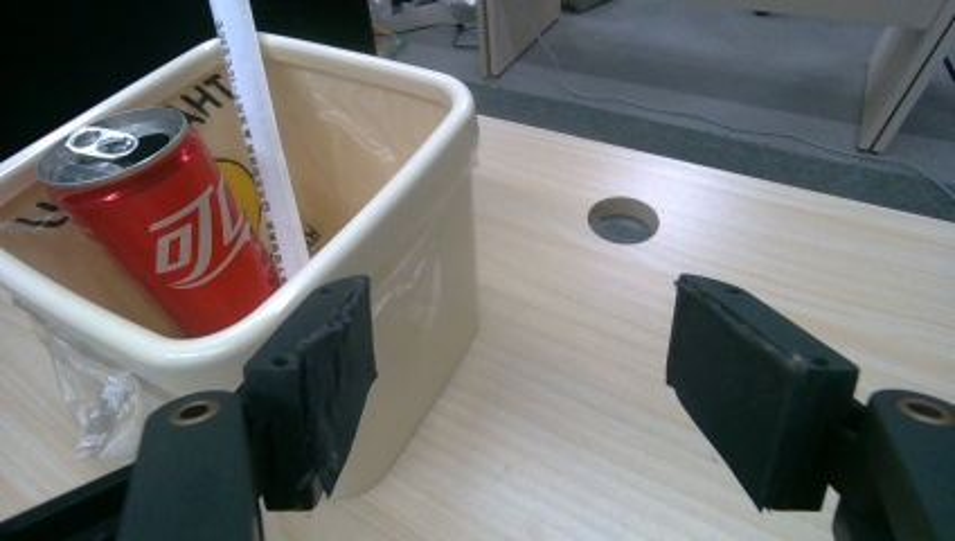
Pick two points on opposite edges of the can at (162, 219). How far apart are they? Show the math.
Actual size ≈ 5.1 cm
Edges: (114, 256), (221, 176)
Size in the image = √((221 - 114)² + (256 - 176)²) = 134 px
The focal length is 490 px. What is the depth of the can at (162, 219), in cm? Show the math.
Distance from the camera = focal length · actual size / size in the image = 490 · 5.1 / 134 = 18.6 cm
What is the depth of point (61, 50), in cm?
90.4
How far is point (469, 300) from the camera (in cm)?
26.9
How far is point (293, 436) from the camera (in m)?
0.07
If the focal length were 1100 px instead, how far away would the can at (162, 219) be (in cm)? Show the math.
Distance from the camera = focal length · actual size / size in the image = 1100 · 5.1 / 134 = 41.9 cm
